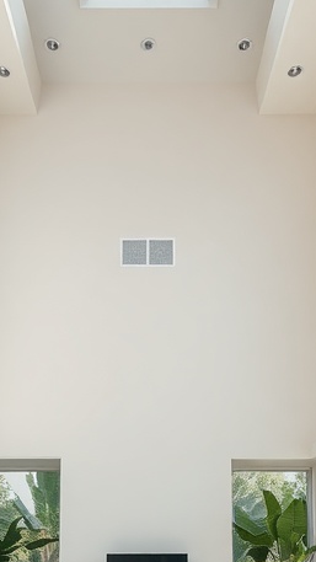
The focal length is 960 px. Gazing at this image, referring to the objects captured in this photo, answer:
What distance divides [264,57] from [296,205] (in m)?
2.01

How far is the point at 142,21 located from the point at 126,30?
0.26 metres

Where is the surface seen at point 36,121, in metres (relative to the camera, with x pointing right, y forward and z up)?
(-1.72, 13.88, 2.24)

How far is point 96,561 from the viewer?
1220cm

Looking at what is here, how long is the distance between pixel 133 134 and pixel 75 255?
192 cm

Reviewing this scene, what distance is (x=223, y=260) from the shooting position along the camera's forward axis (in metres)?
13.2

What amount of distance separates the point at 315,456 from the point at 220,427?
129 centimetres

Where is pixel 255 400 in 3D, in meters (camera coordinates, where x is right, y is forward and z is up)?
(1.29, 12.78, -1.59)

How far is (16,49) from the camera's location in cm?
1216

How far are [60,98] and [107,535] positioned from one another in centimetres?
615

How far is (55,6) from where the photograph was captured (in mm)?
13170

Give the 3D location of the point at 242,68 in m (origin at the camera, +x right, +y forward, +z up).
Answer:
(1.18, 13.77, 2.94)

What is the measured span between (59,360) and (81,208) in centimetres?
216

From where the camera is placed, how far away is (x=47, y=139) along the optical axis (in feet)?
45.2

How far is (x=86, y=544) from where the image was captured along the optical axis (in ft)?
40.2

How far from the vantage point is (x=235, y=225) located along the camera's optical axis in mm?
13378

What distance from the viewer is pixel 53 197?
13538 millimetres

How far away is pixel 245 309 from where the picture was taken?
13.1m
